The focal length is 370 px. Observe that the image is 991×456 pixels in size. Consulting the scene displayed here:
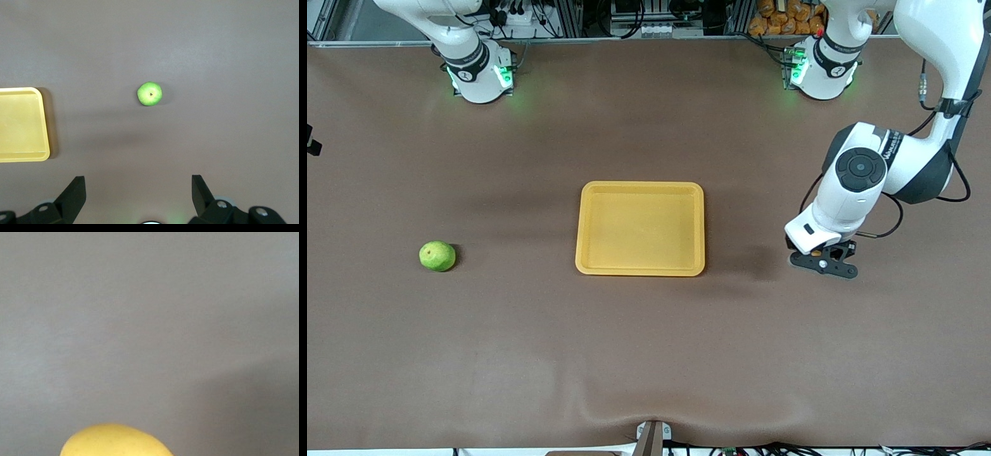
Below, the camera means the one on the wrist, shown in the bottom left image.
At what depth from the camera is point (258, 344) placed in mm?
294

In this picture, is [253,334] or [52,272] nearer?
[253,334]

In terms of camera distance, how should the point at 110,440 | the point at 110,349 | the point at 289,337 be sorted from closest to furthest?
the point at 110,440 → the point at 289,337 → the point at 110,349

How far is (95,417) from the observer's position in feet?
1.033

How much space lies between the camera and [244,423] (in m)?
0.297

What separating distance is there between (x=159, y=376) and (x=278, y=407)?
0.100m

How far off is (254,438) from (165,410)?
78 millimetres

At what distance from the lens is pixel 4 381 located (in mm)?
327

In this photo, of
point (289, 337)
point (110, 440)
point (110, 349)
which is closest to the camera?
point (110, 440)

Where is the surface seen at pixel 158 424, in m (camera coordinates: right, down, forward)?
(0.008, 0.069, 0.307)

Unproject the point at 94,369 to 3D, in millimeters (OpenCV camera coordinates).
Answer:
(-47, 22, 314)

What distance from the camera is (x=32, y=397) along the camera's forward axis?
0.323 meters

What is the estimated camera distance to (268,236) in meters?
0.292

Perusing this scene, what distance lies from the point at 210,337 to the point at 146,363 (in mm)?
57

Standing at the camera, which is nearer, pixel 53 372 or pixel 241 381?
pixel 241 381

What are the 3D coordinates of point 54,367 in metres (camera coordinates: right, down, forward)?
(-0.084, 0.021, 0.320)

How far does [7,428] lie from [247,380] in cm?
21.8

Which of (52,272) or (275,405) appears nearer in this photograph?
(275,405)

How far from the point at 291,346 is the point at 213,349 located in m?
0.061

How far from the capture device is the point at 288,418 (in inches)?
11.48

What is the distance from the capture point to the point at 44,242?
0.319 meters

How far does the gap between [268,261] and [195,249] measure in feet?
0.188

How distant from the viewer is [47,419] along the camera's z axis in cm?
32.1
